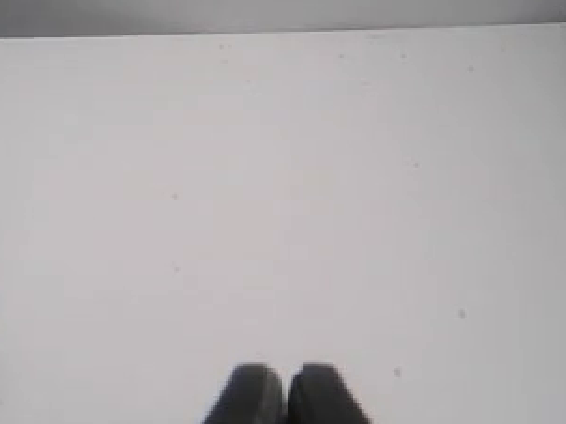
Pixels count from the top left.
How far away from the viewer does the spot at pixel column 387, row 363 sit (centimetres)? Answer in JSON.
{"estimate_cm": 38.9}
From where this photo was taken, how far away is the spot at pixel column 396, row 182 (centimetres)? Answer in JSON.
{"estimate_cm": 51.2}
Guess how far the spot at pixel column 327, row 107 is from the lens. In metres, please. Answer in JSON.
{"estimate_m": 0.592}
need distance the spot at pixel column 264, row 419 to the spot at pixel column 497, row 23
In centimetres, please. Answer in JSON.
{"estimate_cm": 65.2}
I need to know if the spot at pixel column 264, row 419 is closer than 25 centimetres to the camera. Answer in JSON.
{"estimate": true}
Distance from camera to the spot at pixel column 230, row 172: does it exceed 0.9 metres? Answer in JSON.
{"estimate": false}
